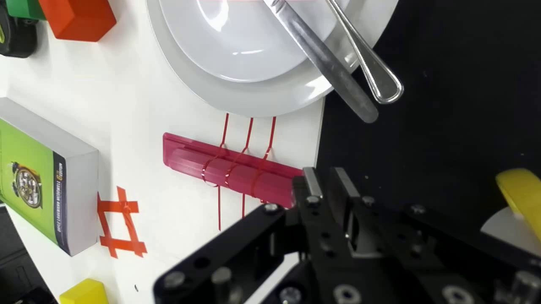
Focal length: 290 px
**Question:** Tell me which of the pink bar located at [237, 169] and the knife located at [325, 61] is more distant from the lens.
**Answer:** The pink bar.

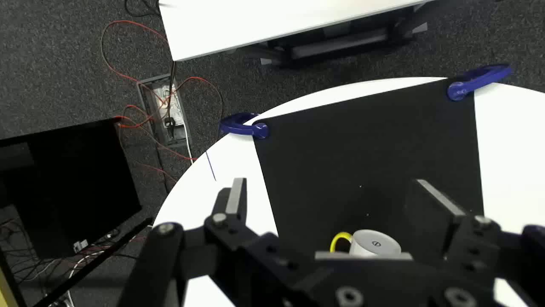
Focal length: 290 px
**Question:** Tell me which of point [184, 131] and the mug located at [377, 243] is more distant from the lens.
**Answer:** Point [184, 131].

